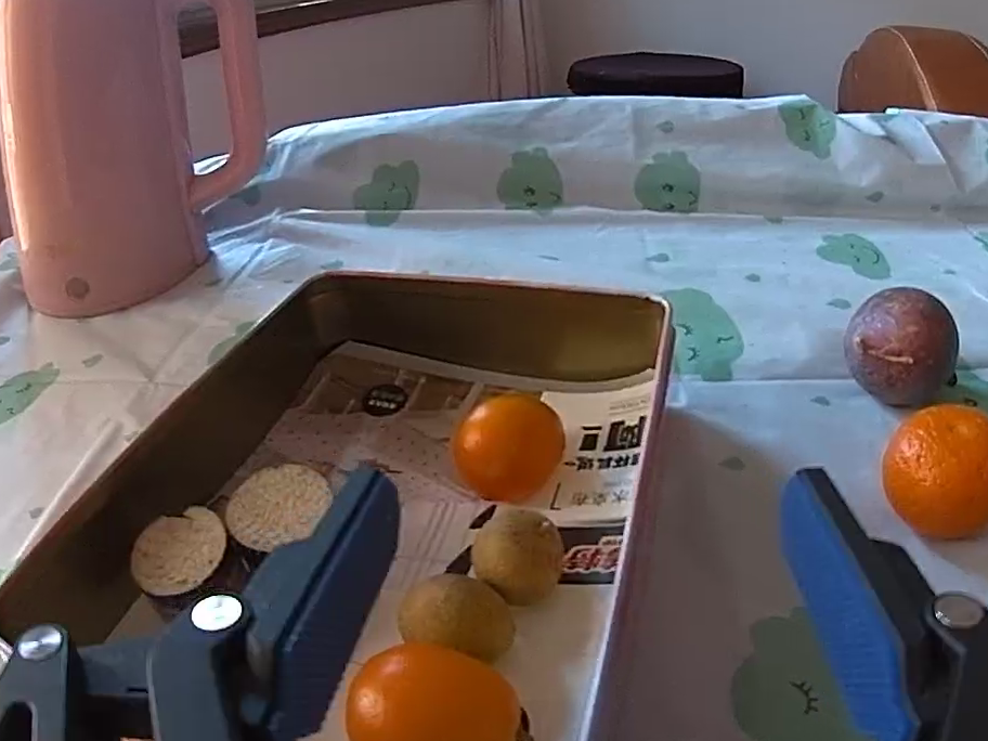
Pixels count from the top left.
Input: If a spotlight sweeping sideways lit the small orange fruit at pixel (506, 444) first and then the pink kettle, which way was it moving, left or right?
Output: left
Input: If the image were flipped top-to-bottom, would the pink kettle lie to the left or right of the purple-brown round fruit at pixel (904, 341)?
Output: left
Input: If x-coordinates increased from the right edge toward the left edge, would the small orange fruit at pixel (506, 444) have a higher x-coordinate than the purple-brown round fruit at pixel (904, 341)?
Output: yes
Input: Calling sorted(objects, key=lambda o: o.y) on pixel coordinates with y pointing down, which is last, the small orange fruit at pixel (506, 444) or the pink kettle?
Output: the small orange fruit
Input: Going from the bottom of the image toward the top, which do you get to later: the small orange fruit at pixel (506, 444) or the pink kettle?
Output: the pink kettle
